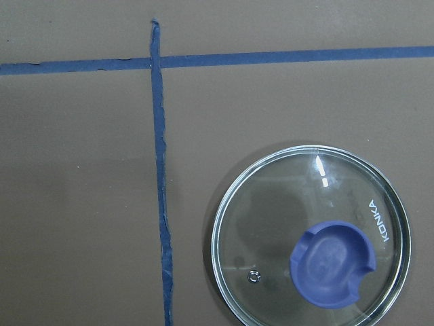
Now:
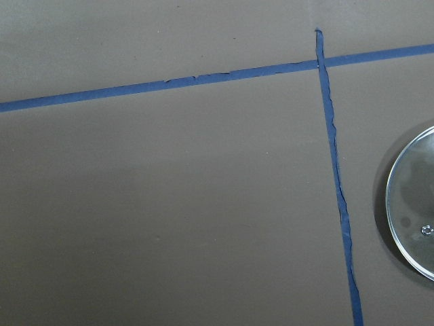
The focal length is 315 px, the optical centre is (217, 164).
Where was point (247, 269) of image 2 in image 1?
[43, 307]
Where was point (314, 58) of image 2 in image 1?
[148, 55]
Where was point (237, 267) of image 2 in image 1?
[31, 303]
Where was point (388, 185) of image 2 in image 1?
[217, 218]
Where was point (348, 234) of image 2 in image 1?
[170, 273]
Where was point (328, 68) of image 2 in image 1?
[162, 70]
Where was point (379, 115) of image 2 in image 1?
[219, 132]
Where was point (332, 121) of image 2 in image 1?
[162, 135]
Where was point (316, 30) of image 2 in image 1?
[152, 22]
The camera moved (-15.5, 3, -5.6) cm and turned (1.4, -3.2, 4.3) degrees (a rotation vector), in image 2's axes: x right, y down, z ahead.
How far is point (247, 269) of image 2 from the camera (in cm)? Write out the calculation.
Match in image 1: (43, 307)
Lens distortion: small
With the camera's turn undone = (43, 307) rotated by (-1.4, 3.2, -4.3) degrees = (75, 324)
Disparity in x = 75 - 247 = -172 px
Pixels from centre = 75 - 217 = -142 px
Depth = (focal length * move right - pixels from centre * move ahead) / disparity = (315 * (-15.5) - (-142) * (-5.6)) / (-172) = (-4882.5 - 795.2) / (-172) = -5677.7 / (-172) = 33.0 cm
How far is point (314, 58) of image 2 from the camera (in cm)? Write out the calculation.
Match in image 1: (148, 55)
Lens distortion: small
With the camera's turn undone = (148, 55) rotated by (-1.4, 3.2, -4.3) degrees = (159, 69)
Disparity in x = 159 - 314 = -155 px
Pixels from centre = 159 - 217 = -58 px
Depth = (focal length * move right - pixels from centre * move ahead) / disparity = (315 * (-15.5) - (-58) * (-5.6)) / (-155) = (-4882.5 - 324.8) / (-155) = -5207.3 / (-155) = 33.6 cm
